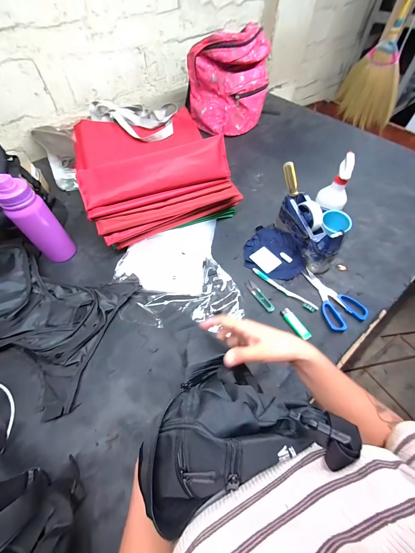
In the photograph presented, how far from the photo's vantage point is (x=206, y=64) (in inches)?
32.44

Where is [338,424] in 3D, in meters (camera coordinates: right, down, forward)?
(0.143, 0.162, 0.246)

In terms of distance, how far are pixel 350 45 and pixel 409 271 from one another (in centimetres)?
190.2

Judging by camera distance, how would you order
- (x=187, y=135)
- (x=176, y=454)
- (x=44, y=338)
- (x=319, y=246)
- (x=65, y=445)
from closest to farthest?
1. (x=176, y=454)
2. (x=65, y=445)
3. (x=44, y=338)
4. (x=319, y=246)
5. (x=187, y=135)

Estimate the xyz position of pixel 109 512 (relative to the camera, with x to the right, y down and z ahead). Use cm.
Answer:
(-15.2, 36.8, 35.1)

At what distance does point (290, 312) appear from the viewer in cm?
53.0

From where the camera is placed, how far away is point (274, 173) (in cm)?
83.0

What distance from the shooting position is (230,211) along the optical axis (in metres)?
0.712

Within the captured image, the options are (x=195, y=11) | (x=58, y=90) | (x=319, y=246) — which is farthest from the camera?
(x=195, y=11)

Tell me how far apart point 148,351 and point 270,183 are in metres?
0.695

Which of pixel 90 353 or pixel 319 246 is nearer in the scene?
pixel 90 353

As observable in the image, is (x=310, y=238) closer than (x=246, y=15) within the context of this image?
Yes

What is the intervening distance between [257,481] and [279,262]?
0.474 m

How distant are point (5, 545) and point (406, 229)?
102.3 cm

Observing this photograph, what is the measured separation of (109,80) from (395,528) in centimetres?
135.5

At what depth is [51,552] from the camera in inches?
9.91

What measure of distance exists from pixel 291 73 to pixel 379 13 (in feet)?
2.336

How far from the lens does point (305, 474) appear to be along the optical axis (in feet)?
0.730

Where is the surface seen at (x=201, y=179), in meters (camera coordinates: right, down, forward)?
(-0.016, -0.261, 0.610)

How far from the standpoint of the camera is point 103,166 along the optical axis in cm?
58.7

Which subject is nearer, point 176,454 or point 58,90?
point 176,454

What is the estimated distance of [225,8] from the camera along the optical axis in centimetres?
99.5

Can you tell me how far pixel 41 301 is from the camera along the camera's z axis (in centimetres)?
52.3
